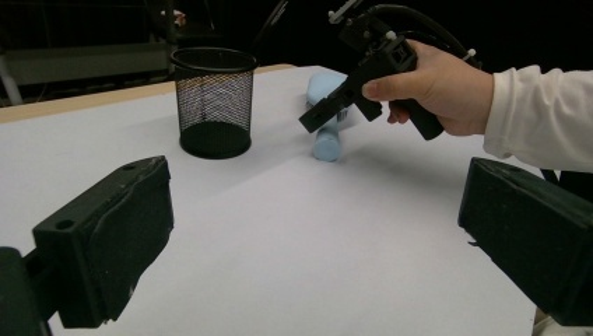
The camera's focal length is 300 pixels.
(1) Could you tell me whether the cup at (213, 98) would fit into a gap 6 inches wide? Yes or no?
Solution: yes
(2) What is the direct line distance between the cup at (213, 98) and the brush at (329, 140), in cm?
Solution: approx. 13.5 centimeters
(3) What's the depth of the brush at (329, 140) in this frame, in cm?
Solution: approx. 34.9 centimeters
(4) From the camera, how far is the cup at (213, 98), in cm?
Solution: approx. 29.7 centimeters
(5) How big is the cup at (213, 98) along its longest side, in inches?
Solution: approx. 5.0 inches
